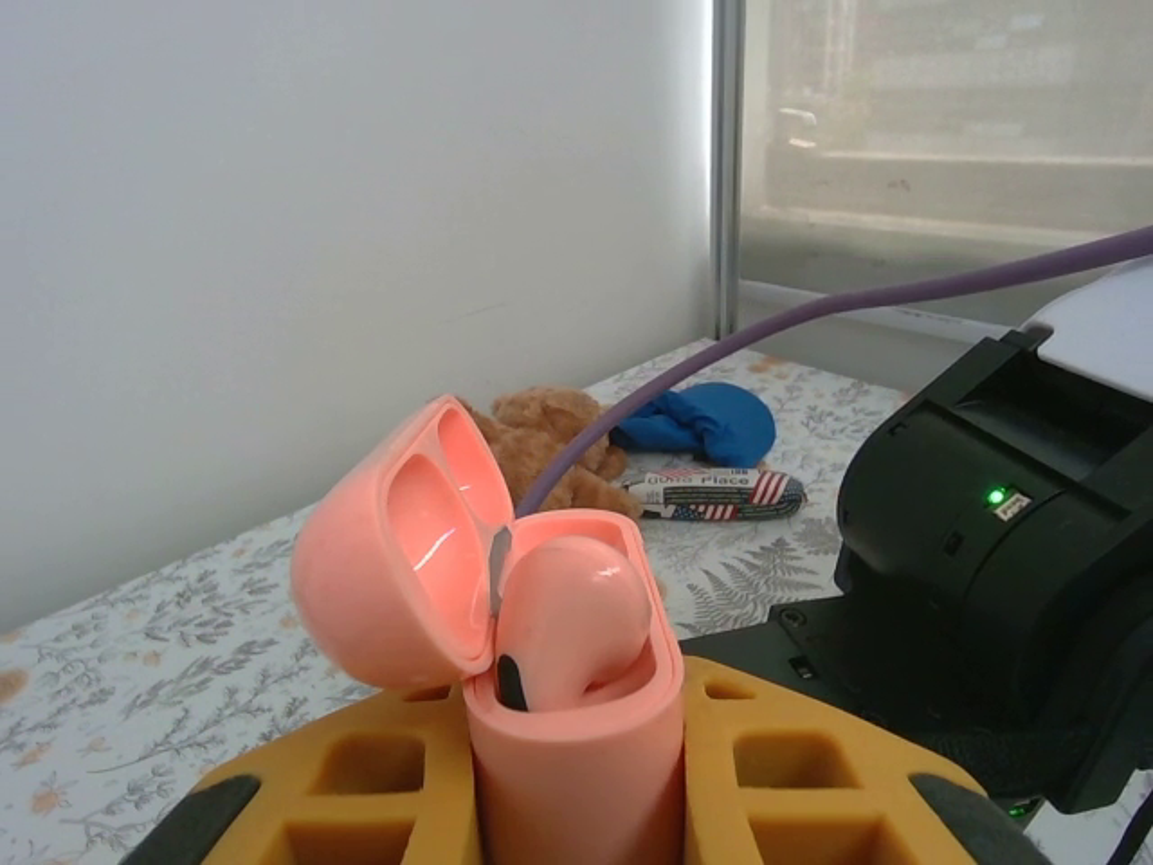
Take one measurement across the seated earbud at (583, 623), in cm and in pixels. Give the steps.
Actual size ≈ 1.5 cm
Edges: (498, 623), (649, 623)
Apparent size = 649 - 498 = 151 px
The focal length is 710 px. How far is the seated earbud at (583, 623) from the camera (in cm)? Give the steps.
Depth = focal length · actual size / apparent size = 710 · 1.5 / 151 = 7.1 cm
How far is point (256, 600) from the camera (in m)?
0.58
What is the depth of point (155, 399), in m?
0.63
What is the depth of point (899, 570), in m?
0.18
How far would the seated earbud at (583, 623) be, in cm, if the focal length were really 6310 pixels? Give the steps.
Depth = focal length · actual size / apparent size = 6310 · 1.5 / 151 = 62.7 cm
